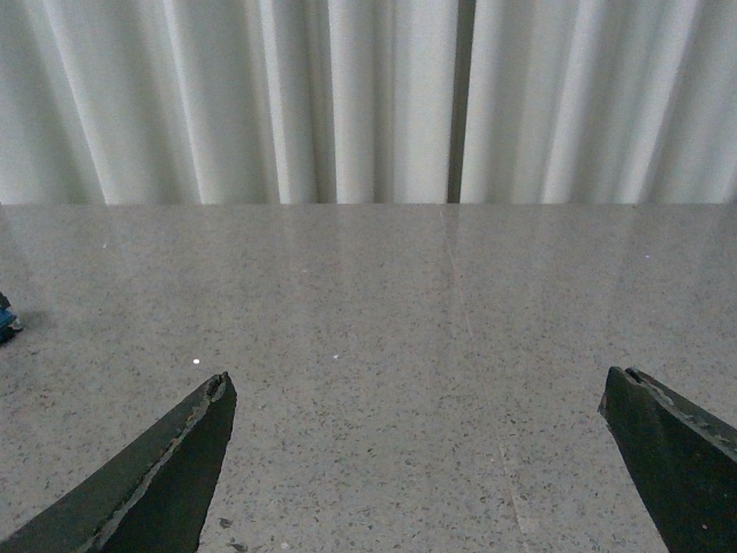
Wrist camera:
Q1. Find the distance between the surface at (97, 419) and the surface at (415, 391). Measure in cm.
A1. Around 21.8 centimeters.

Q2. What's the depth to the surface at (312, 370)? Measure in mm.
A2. Around 348 millimeters.

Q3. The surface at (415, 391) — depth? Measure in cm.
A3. Around 32.7 centimeters.

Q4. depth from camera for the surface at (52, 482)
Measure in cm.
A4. Around 26.5 centimeters.

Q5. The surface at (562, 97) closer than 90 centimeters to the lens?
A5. Yes.

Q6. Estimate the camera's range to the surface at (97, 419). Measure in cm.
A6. Around 30.7 centimeters.

